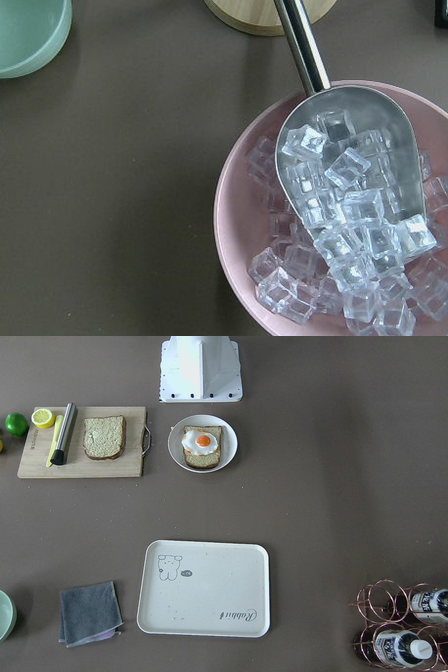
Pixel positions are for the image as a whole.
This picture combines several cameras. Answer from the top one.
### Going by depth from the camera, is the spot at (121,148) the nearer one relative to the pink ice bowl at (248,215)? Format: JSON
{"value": false}

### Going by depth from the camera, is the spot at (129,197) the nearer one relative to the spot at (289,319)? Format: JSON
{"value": false}

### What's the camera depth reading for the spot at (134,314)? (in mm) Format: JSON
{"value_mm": 409}

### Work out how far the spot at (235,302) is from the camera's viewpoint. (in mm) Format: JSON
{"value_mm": 404}

